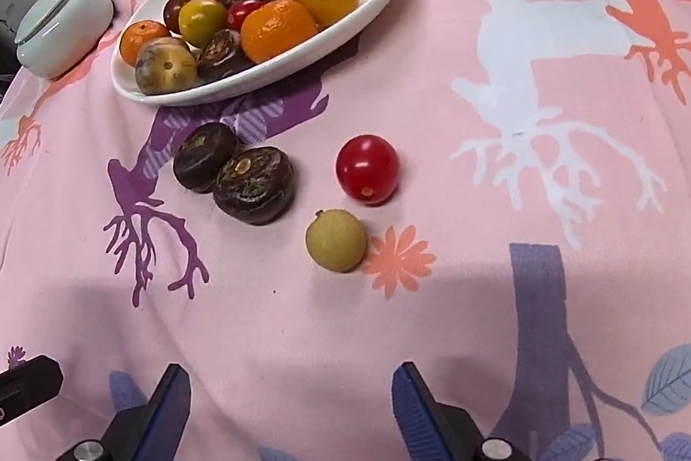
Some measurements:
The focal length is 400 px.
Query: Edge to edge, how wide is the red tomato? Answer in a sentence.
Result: In reality, the red tomato is 30 millimeters wide.
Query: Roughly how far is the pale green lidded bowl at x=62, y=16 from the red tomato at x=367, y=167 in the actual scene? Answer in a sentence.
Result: From the pale green lidded bowl to the red tomato it is 422 millimeters.
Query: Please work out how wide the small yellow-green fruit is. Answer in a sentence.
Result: The breadth of the small yellow-green fruit is about 28 millimeters.
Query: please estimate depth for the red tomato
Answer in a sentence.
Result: The range from the camera to the red tomato is 172 millimeters.
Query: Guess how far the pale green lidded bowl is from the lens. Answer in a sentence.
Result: The distance between the lens and the pale green lidded bowl is 340 millimeters.
